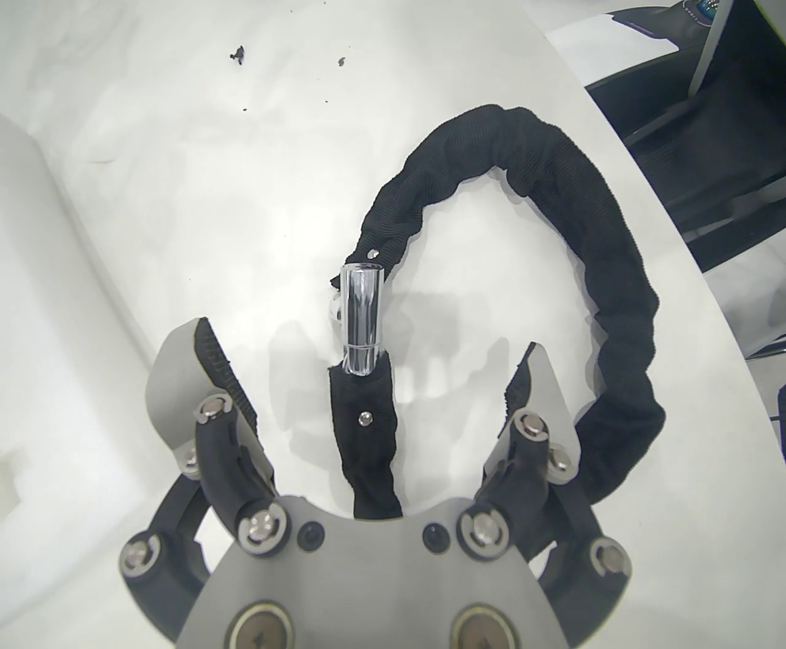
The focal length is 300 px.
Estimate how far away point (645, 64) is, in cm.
38.3
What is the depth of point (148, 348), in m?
0.175
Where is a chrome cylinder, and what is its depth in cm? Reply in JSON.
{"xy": [362, 319], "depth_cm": 12.6}
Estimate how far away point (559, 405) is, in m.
0.091
